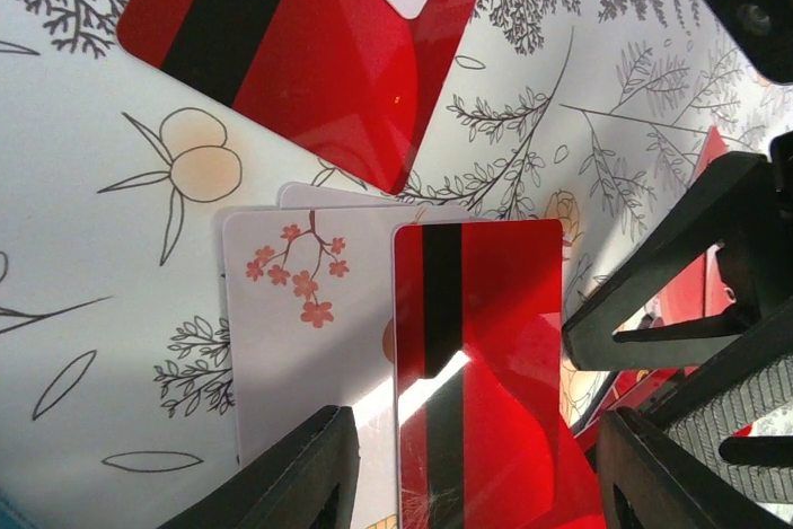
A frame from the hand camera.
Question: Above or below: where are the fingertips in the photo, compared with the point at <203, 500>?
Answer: Above

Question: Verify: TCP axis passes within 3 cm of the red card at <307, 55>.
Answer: No

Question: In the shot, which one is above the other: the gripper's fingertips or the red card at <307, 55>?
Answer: The red card at <307, 55>

